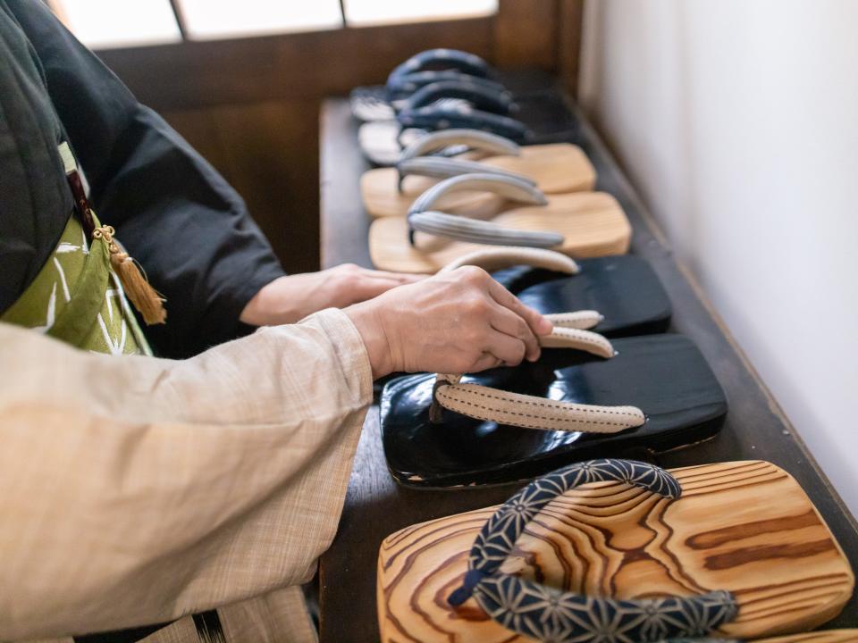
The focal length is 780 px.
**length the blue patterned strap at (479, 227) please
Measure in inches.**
about 5.3 inches

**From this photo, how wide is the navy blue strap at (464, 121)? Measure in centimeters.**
about 2.3 centimeters

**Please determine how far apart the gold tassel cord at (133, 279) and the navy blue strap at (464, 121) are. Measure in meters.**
about 0.395 meters

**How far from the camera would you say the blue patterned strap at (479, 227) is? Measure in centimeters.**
about 67.9 centimeters

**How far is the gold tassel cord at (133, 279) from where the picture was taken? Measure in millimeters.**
about 579 millimeters

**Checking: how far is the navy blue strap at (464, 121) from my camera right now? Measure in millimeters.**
about 819 millimeters

